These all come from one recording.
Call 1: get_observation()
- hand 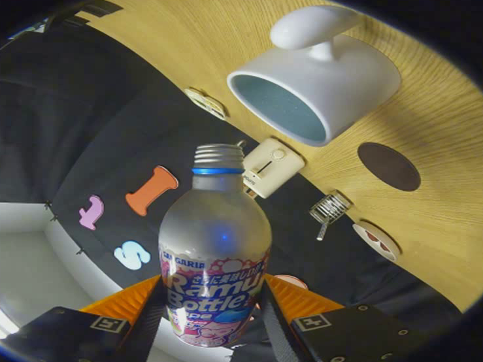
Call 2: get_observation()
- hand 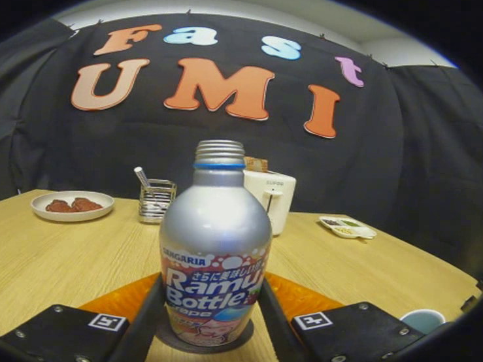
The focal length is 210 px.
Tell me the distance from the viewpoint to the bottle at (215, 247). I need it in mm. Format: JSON {"value_mm": 98}
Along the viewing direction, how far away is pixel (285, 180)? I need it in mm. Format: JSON {"value_mm": 463}
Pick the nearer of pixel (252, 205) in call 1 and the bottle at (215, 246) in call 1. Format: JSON {"value": "bottle at (215, 246) in call 1"}
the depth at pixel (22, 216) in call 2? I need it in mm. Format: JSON {"value_mm": 324}
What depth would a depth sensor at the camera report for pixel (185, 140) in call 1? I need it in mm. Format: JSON {"value_mm": 877}
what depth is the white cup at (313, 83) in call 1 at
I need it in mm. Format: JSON {"value_mm": 105}
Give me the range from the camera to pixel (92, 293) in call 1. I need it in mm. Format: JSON {"value_mm": 1117}
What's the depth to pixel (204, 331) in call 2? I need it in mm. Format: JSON {"value_mm": 111}
